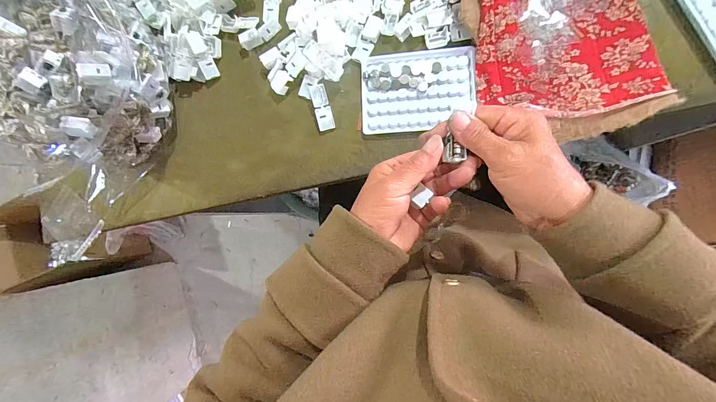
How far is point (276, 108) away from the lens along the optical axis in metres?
0.392

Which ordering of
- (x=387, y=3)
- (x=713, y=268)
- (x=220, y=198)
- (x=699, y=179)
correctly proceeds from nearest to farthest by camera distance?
(x=713, y=268) < (x=387, y=3) < (x=220, y=198) < (x=699, y=179)

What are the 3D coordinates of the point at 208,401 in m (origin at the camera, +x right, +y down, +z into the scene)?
(-0.123, 0.165, 0.255)

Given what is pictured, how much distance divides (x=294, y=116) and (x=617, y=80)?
0.350 metres

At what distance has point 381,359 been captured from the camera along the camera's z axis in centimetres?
21.5

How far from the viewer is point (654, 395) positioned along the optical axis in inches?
5.81

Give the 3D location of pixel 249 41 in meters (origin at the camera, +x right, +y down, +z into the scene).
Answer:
(-0.136, -0.200, 0.389)

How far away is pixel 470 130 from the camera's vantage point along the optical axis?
253 mm

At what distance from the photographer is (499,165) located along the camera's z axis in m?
0.237

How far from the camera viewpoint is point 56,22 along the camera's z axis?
0.311 metres

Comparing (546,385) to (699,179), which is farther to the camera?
(699,179)

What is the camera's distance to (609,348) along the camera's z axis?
6.67 inches

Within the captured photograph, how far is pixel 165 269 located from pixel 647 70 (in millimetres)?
1325

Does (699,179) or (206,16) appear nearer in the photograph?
(206,16)

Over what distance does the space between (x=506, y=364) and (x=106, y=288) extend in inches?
42.51

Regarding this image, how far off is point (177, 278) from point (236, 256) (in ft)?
0.724

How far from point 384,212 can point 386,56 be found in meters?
0.216

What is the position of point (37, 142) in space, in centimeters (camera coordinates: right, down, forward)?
(-33.5, -6.2, 32.5)

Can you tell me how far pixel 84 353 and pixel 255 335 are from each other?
2.733ft

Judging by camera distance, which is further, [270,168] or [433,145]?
[270,168]

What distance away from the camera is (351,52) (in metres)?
0.373

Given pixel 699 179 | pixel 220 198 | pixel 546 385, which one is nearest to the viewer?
pixel 546 385

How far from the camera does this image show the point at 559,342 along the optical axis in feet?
0.585
